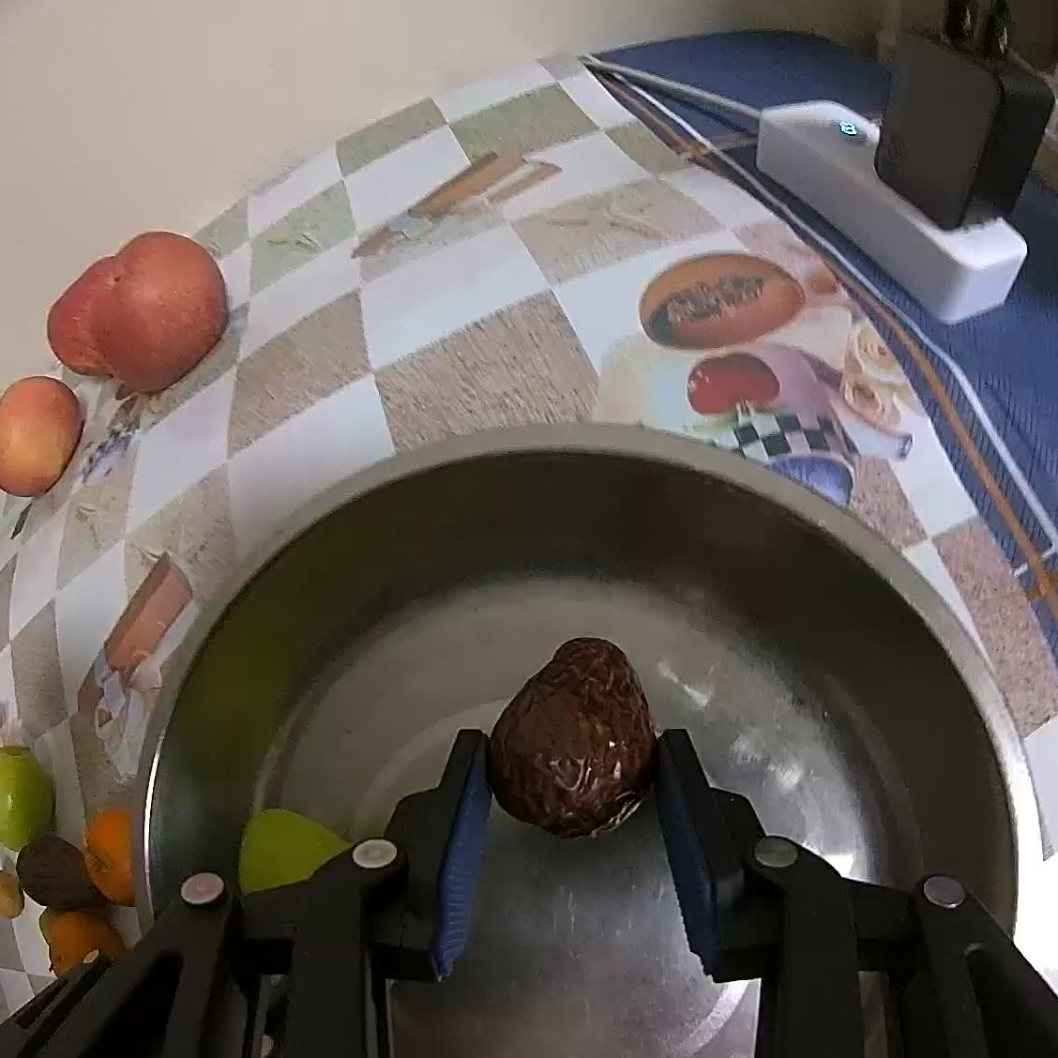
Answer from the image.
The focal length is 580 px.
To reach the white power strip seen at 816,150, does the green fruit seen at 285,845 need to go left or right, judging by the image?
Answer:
right
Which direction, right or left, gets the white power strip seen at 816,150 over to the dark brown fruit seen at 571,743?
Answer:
left
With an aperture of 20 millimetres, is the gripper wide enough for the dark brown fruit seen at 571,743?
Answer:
no
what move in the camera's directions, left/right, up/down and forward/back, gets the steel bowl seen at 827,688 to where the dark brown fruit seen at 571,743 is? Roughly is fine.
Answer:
left by 61 millimetres; down by 6 millimetres; back by 19 millimetres
